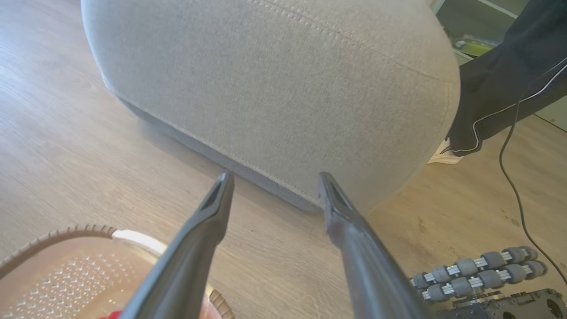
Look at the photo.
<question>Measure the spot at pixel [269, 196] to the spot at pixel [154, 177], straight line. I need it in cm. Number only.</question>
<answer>23.7</answer>
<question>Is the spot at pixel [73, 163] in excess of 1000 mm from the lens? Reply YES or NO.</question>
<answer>NO</answer>
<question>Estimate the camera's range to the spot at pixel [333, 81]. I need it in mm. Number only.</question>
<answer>227</answer>
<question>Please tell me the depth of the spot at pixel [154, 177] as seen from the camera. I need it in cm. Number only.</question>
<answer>43.4</answer>
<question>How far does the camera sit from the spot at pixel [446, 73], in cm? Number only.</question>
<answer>22.9</answer>
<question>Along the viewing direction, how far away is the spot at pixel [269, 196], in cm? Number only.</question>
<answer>47.4</answer>
